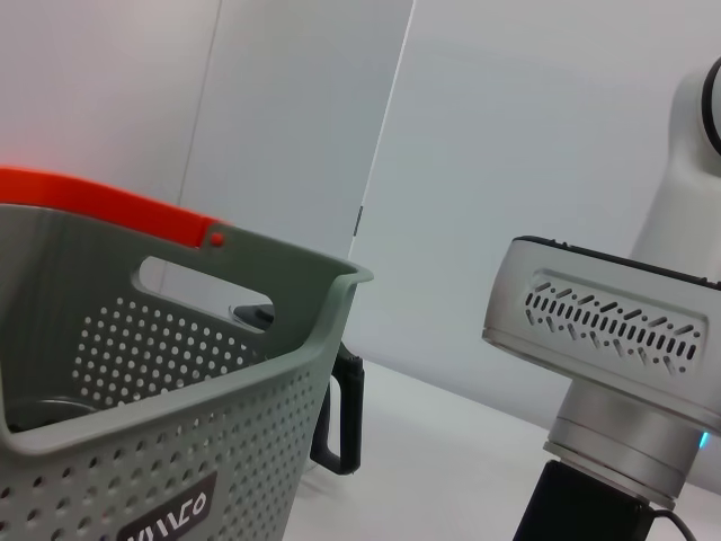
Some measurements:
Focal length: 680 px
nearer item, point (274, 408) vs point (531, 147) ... point (274, 408)
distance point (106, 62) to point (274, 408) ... 13 in
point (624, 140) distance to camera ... 34 in
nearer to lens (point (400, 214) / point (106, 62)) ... point (106, 62)
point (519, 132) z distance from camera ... 35 in
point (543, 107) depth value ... 35 in
